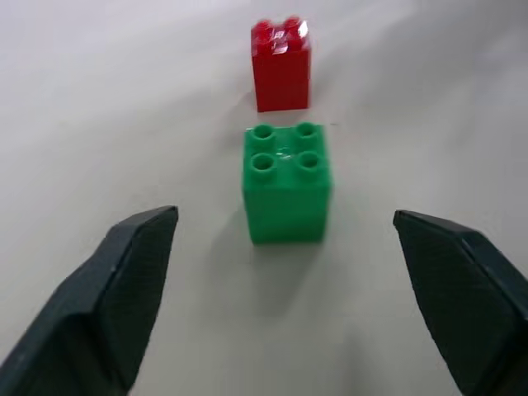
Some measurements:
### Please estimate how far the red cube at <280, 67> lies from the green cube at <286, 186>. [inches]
3.8 inches.

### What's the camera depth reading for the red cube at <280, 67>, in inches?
7.3 inches.

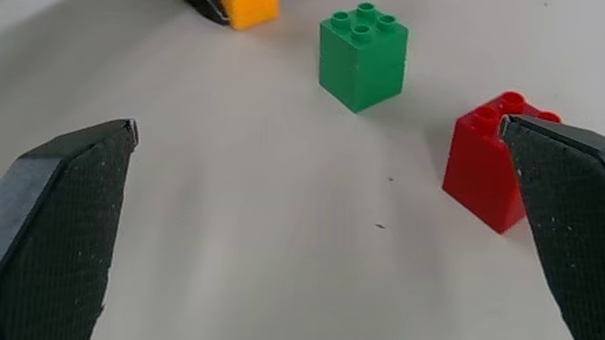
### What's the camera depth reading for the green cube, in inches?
9.9 inches.

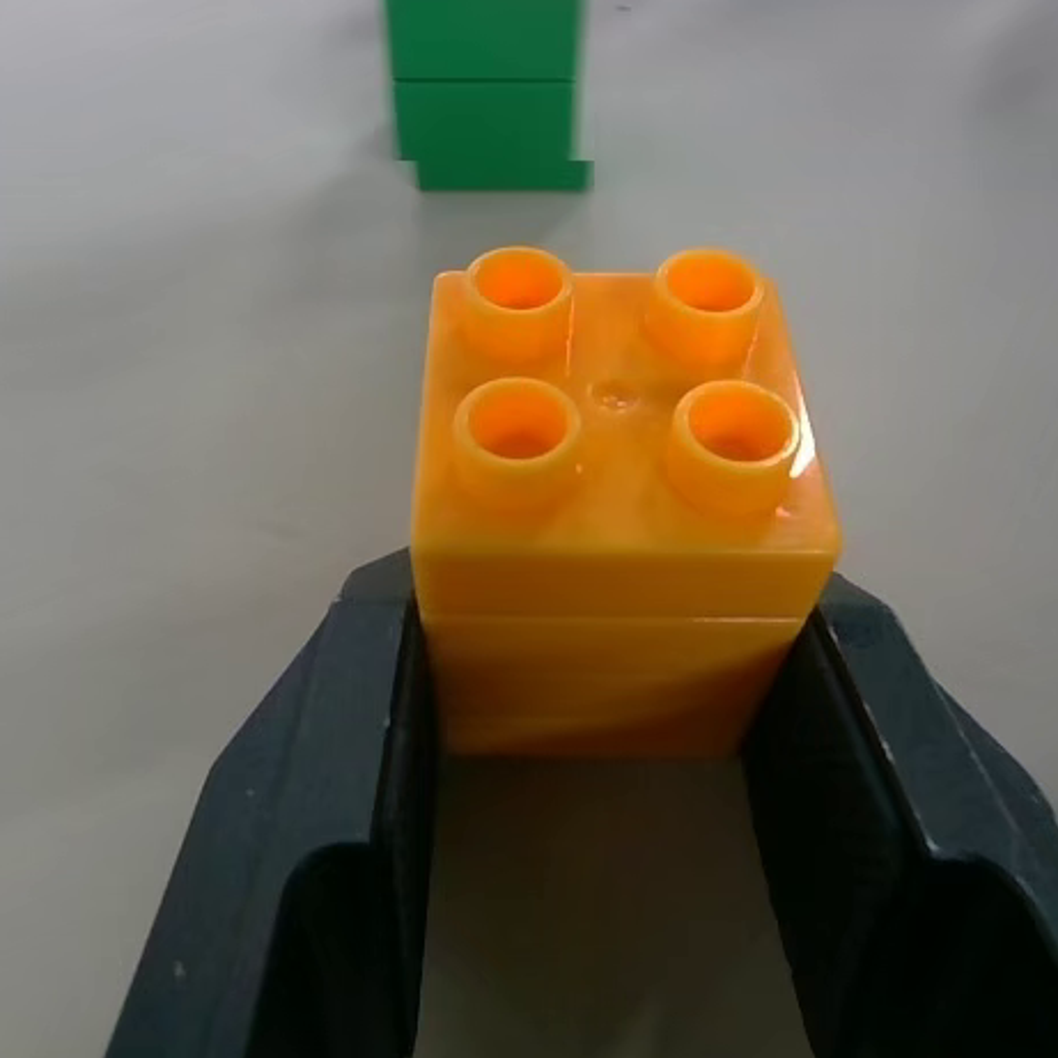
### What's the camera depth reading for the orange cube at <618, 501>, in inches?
2.8 inches.

